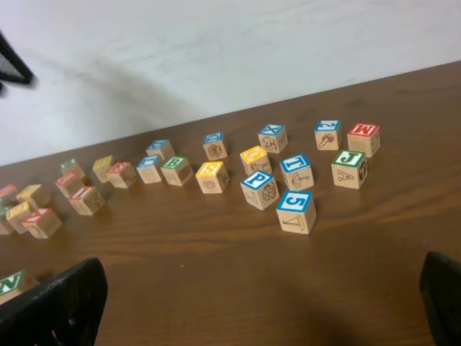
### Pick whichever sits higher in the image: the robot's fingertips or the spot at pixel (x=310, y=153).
In the image, the spot at pixel (x=310, y=153) appears higher than the robot's fingertips.

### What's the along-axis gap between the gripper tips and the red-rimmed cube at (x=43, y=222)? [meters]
Around 0.275 meters forward.

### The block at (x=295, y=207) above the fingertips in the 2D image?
Yes.

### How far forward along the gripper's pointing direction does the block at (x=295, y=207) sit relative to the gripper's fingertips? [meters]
0.190 meters.

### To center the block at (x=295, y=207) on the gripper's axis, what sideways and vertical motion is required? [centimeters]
It's 3.6 centimeters to the right and 8.6 centimeters down in the gripper's frame.

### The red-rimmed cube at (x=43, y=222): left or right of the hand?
Pretty sure it's left.

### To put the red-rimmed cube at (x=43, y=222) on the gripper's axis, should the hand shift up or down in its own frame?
You'd move down.

